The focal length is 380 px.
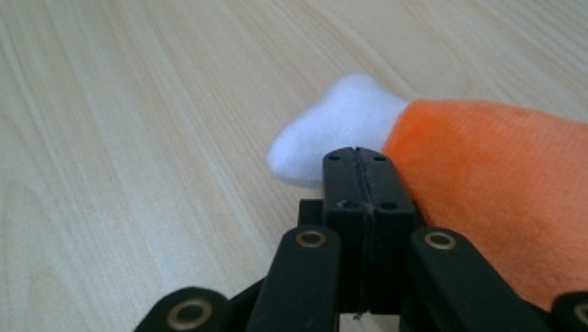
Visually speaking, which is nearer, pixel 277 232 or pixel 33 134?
pixel 277 232

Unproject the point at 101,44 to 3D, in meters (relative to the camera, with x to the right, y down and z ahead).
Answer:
(-0.098, -0.062, 0.194)

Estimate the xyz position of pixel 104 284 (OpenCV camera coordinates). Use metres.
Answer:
(-0.067, 0.042, 0.139)

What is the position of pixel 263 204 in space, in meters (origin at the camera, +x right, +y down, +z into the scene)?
(-0.011, 0.015, 0.145)

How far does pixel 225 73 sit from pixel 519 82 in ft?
0.430

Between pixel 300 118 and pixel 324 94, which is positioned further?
pixel 324 94

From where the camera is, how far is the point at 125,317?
0.133 meters

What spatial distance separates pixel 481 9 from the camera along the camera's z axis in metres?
0.176

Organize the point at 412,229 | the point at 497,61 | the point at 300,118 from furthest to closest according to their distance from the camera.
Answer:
the point at 497,61 > the point at 300,118 > the point at 412,229

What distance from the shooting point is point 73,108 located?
17.7cm

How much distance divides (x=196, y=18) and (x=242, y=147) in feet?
0.274

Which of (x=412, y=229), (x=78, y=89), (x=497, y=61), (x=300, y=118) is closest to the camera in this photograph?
(x=412, y=229)

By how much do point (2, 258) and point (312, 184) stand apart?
120 millimetres

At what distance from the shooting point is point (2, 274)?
0.145 meters

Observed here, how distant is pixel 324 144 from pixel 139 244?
0.079m

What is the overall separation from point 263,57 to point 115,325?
123 mm

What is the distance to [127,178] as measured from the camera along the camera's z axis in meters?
0.157

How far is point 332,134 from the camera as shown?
125 millimetres

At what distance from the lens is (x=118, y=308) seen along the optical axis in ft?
0.442

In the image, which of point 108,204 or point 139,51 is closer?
point 108,204

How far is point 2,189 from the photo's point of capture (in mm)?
161

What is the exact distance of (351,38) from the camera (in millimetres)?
176

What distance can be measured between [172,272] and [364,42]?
128 millimetres
